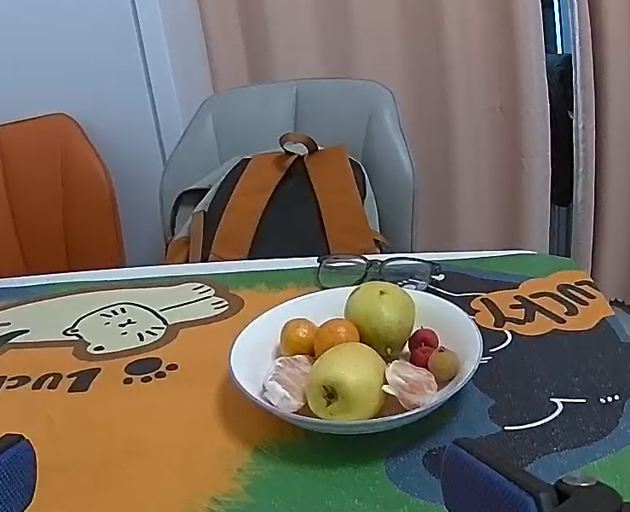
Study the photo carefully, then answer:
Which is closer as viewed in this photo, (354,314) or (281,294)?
(354,314)

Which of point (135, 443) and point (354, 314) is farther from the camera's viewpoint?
point (354, 314)

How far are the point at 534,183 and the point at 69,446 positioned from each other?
161.0 cm

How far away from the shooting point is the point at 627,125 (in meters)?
1.679

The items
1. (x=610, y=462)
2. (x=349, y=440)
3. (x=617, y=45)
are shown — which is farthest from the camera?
(x=617, y=45)

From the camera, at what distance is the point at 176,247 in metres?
1.059

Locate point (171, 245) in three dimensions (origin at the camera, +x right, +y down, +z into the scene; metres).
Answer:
(-0.243, -0.019, 1.067)

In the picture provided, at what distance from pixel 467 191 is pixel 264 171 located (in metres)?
0.906

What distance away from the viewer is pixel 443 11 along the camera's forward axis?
5.327 feet

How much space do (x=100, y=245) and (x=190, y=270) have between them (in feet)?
1.884

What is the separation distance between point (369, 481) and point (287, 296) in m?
0.303

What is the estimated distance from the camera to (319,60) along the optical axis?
1.722 m

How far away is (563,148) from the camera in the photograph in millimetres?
1832

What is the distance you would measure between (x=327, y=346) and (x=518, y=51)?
143.5 centimetres

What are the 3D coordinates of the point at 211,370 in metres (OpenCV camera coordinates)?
(-0.094, 0.105, 0.572)

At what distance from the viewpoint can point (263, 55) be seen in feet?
5.672

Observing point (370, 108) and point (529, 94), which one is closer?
point (370, 108)

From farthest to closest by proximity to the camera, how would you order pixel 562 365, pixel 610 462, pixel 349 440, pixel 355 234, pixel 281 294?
pixel 355 234
pixel 281 294
pixel 562 365
pixel 349 440
pixel 610 462

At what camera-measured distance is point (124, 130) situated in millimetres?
1341

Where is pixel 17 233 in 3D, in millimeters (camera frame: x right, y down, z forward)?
(-647, -55, 1282)

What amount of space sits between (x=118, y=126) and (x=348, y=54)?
700mm

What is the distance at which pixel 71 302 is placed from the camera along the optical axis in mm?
739

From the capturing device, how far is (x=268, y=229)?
0.998m
